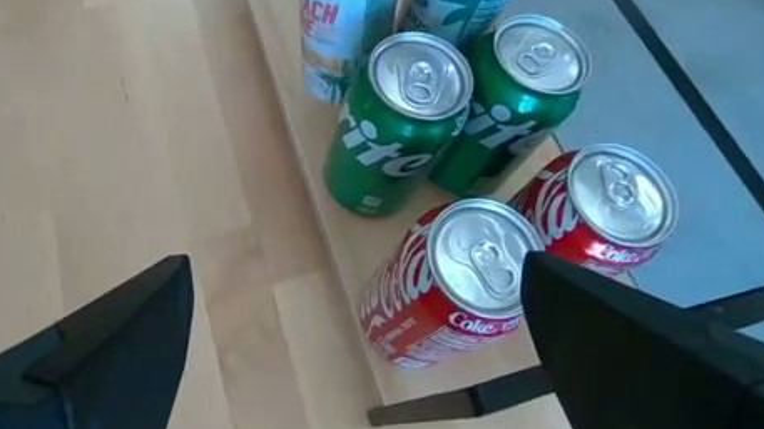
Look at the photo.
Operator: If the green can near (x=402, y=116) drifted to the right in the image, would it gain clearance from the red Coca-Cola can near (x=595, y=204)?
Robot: No.
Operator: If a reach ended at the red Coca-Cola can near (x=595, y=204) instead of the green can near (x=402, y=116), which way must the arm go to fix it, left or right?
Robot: Left.
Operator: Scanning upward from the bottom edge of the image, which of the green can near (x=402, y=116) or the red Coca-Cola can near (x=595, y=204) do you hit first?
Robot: The red Coca-Cola can.
